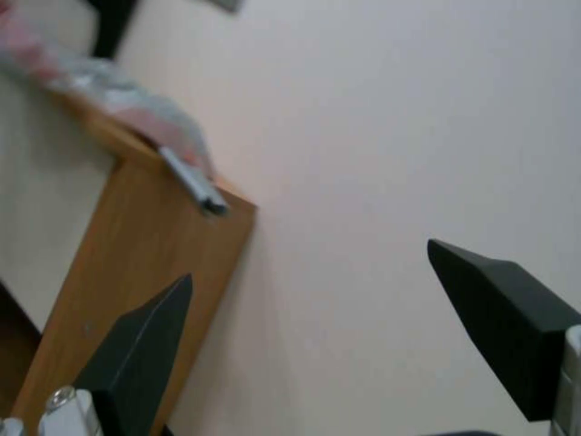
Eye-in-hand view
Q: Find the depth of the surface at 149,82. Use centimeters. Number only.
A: 67.3
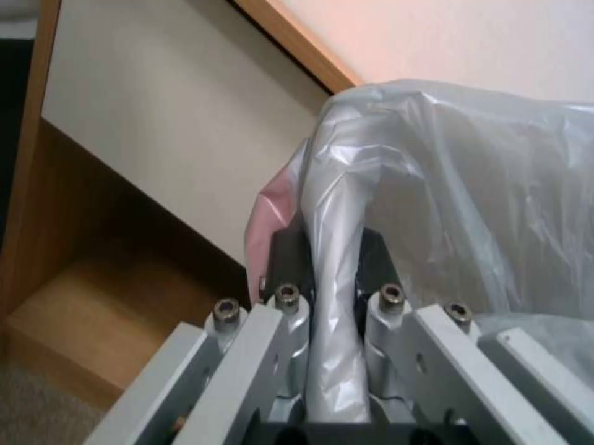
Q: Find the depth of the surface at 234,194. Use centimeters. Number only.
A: 26.6
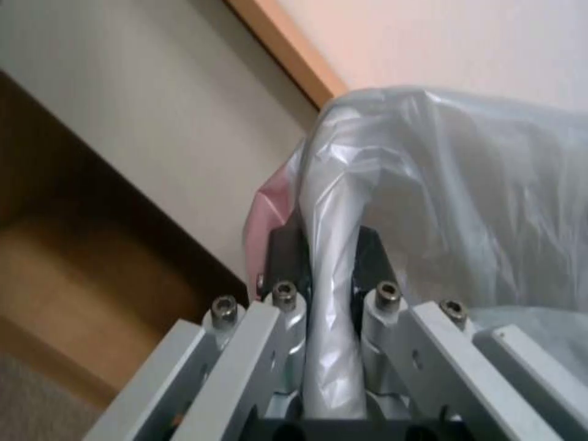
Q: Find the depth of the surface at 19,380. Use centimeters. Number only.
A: 37.1
